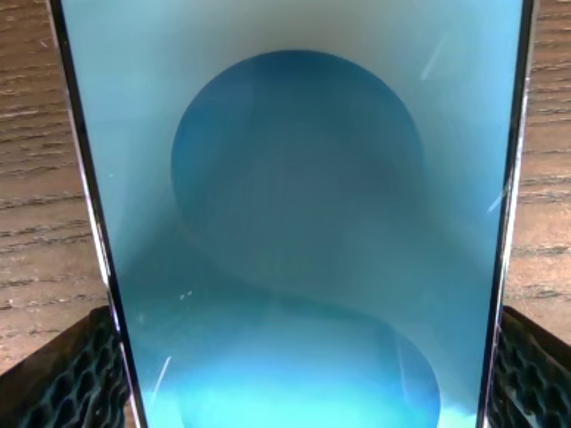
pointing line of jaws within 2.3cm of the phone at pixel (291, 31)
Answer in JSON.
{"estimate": false}
